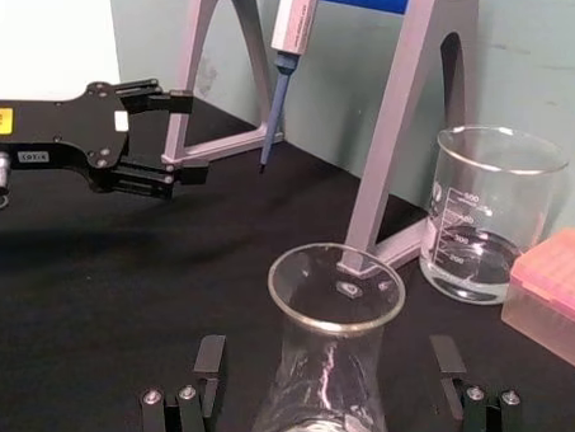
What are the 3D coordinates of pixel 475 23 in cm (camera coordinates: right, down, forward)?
(13.9, -14.2, 35.7)

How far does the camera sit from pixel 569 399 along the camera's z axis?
31.1 cm

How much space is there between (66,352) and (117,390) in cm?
5.1

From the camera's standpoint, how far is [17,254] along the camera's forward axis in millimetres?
424

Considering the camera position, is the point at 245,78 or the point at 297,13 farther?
the point at 245,78

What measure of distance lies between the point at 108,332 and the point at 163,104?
172 millimetres

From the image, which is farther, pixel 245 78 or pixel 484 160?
pixel 245 78

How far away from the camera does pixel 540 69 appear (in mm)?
384

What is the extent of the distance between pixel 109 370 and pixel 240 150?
360 millimetres

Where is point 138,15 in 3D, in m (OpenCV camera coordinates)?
(-0.274, -0.370, 0.912)

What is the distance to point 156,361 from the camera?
0.328 m

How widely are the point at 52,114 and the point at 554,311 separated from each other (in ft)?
1.192

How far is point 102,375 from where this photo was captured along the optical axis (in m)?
0.316

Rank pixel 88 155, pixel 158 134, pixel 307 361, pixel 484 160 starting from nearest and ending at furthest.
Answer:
pixel 307 361 < pixel 88 155 < pixel 484 160 < pixel 158 134

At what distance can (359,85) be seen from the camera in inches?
21.30

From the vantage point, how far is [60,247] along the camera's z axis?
0.435 metres

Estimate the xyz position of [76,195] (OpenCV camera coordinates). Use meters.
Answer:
(-0.215, -0.022, 0.517)

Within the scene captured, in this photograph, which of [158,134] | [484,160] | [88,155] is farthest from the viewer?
[158,134]

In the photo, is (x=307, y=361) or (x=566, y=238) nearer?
(x=307, y=361)

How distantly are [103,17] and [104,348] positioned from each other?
0.862 m

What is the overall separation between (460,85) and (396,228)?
0.504ft

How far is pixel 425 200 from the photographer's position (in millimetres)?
514

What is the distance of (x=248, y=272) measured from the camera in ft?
1.357
